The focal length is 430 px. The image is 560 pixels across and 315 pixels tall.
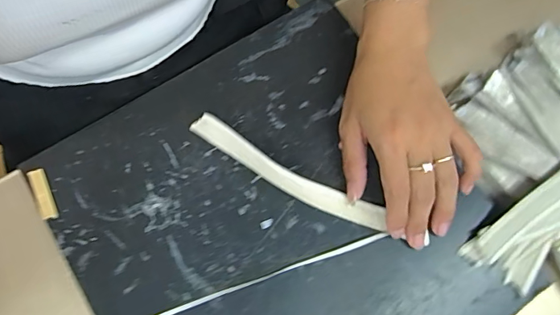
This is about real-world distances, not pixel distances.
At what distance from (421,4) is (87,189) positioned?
0.300 metres

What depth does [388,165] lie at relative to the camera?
0.310 m

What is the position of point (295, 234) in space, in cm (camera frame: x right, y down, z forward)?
(1.1, 5.9, 33.9)

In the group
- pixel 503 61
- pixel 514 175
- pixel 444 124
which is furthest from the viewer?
pixel 503 61

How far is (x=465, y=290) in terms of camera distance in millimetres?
339

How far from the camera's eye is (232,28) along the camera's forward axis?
418mm

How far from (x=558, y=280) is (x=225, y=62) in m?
0.324

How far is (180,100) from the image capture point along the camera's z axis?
1.162ft

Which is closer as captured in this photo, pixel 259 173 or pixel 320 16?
pixel 259 173

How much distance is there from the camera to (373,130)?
1.031 feet

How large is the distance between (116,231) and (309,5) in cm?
25.5

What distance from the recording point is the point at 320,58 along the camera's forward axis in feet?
1.229

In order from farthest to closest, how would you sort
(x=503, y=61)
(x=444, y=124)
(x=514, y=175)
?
(x=503, y=61)
(x=514, y=175)
(x=444, y=124)

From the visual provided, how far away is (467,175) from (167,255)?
9.25 inches

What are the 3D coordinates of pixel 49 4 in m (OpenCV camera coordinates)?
(-0.119, -0.079, 0.206)

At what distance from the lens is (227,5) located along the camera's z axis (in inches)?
16.36

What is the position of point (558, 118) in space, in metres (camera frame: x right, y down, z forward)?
(0.228, -0.034, 0.361)

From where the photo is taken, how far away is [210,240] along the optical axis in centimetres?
33.3

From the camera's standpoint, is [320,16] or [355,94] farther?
[320,16]

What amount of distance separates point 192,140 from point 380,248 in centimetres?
17.2

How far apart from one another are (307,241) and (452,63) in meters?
0.248

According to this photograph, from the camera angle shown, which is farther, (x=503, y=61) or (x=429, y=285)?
(x=503, y=61)

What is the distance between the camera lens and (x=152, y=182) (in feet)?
1.112
